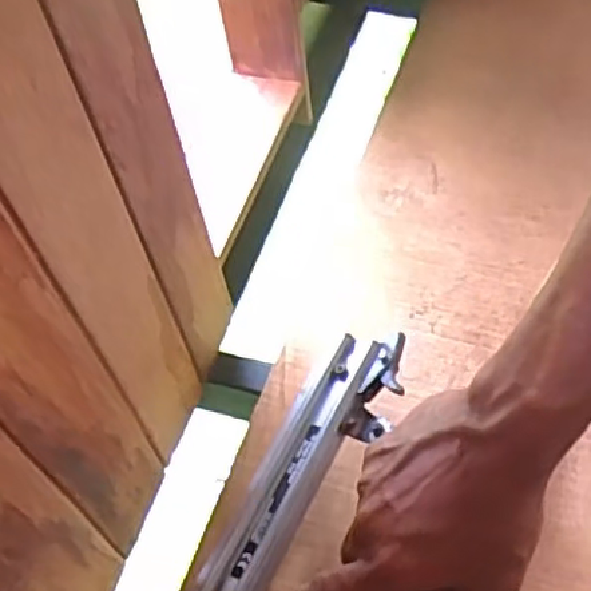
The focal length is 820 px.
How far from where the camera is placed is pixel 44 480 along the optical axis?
425 millimetres

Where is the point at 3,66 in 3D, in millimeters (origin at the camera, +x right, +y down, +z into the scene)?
(-108, -85, 338)

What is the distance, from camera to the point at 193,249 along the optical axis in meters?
0.541

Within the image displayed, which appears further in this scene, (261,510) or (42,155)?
(261,510)

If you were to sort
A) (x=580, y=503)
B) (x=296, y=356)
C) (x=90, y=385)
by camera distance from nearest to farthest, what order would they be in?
(x=90, y=385)
(x=580, y=503)
(x=296, y=356)

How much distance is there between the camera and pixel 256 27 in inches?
26.79

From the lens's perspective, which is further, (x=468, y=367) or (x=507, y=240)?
(x=507, y=240)

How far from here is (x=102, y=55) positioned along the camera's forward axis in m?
0.399

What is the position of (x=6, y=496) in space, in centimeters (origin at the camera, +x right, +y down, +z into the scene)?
(-13.4, 9.5, 39.4)

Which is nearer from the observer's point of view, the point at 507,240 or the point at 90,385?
the point at 90,385

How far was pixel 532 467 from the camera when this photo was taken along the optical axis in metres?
0.365

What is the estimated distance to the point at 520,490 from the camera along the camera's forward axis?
0.369 m

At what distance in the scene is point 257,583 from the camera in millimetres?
449

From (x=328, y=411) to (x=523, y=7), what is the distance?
476 mm

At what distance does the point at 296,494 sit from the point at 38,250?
19.4 cm

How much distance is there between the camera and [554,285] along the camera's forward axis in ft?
1.140

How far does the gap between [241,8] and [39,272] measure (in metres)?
0.358

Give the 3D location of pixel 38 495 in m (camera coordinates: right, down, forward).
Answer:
(-0.128, 0.101, 0.422)

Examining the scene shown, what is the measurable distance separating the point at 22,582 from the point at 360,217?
0.353m

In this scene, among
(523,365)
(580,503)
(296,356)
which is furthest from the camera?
(296,356)

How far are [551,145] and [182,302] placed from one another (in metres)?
0.341

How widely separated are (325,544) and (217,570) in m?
0.078

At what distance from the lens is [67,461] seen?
1.450 feet
